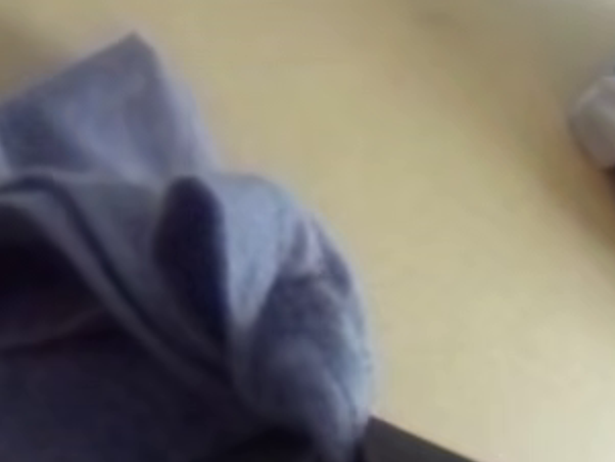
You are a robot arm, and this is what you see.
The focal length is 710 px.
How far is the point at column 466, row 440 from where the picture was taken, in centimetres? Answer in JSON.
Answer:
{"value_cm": 27.2}
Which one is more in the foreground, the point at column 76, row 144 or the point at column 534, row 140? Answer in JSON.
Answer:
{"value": "point at column 76, row 144"}
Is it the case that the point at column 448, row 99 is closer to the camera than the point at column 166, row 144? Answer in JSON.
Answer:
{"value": false}
